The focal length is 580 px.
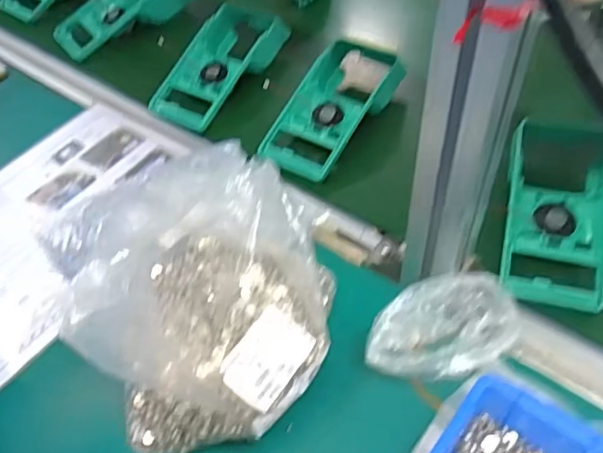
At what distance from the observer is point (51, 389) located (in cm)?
46.3

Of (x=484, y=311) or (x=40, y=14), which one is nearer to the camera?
(x=484, y=311)

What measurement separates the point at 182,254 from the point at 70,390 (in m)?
0.151

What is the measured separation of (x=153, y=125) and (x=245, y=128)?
105 millimetres

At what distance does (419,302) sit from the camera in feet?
1.402

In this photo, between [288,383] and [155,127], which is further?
[155,127]

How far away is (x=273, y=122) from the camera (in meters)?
0.612

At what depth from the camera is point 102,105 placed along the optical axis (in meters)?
0.656

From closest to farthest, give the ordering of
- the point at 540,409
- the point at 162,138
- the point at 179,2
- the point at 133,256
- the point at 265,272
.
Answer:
the point at 540,409, the point at 265,272, the point at 133,256, the point at 162,138, the point at 179,2

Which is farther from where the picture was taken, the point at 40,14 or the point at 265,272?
the point at 40,14

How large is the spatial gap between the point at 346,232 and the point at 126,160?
0.251 meters

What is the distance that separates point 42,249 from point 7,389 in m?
0.128

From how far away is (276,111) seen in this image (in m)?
0.622

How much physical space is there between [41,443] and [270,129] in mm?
360

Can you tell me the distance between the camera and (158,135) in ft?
2.034

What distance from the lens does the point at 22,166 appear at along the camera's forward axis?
1.983ft

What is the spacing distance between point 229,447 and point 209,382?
0.515 feet

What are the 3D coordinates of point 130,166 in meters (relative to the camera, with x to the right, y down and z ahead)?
(-0.179, -0.062, 0.596)

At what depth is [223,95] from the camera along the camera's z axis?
2.102 ft

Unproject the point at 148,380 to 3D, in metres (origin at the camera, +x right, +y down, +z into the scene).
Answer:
(-0.104, 0.104, 0.387)

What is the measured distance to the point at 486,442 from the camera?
0.387 metres

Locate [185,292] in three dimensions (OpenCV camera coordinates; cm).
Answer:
(-8.6, 4.8, 42.4)

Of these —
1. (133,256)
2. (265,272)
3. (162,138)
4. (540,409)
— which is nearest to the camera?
(540,409)
